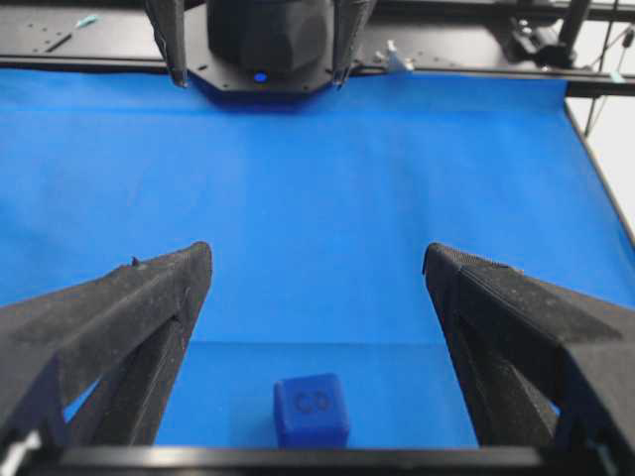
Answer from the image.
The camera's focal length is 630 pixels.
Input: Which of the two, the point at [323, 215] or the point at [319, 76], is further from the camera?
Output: the point at [319, 76]
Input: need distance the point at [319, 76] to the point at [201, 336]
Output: about 0.310 m
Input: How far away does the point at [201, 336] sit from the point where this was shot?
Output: about 0.446 m
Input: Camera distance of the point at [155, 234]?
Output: about 0.510 m
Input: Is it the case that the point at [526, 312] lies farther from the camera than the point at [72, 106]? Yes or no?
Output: no
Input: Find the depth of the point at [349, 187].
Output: about 0.561 m
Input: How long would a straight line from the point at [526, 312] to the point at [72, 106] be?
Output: about 0.591 m
